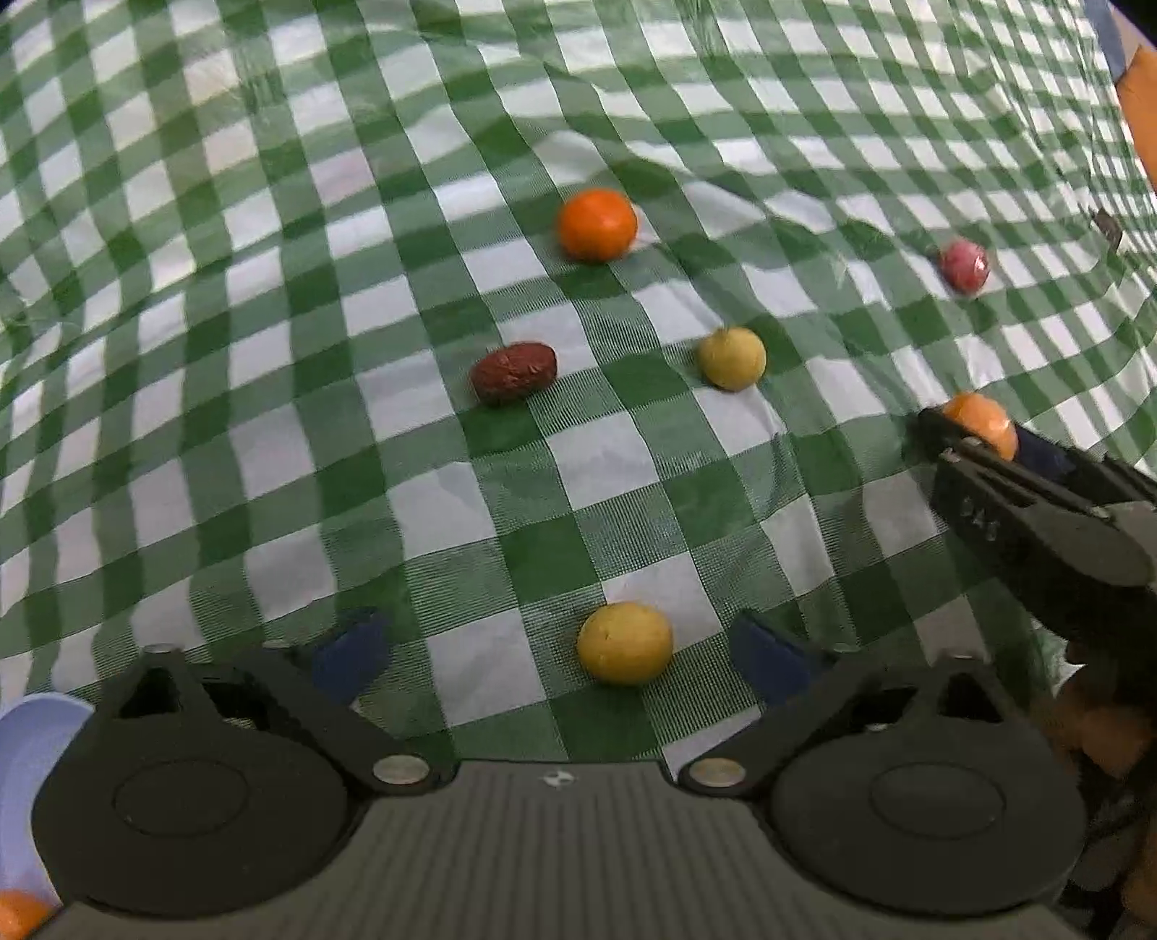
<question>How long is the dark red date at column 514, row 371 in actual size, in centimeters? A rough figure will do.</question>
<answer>3 centimeters</answer>
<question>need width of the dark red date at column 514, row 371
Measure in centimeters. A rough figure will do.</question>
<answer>2 centimeters</answer>
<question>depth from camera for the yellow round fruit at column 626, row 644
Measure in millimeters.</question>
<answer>146 millimeters</answer>
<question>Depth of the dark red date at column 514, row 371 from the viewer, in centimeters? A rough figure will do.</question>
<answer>19 centimeters</answer>
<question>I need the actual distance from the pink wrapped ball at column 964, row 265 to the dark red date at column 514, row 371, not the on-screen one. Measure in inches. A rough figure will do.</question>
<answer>10 inches</answer>
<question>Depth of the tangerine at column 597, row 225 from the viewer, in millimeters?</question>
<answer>217 millimeters</answer>
